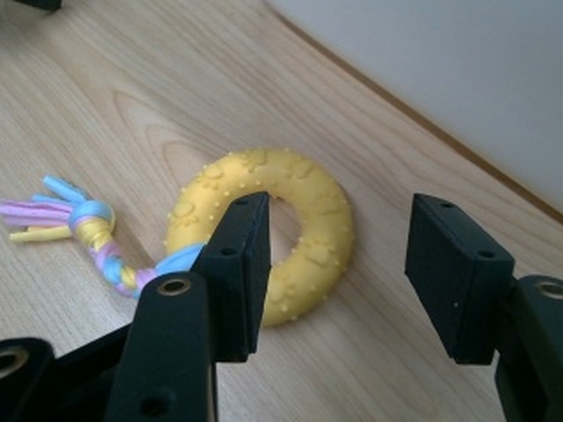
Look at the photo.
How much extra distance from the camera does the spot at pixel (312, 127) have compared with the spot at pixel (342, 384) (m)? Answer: 0.045 m behind.
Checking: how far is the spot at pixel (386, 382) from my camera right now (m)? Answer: 0.128 m.
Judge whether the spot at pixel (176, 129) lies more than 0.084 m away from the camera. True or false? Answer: true
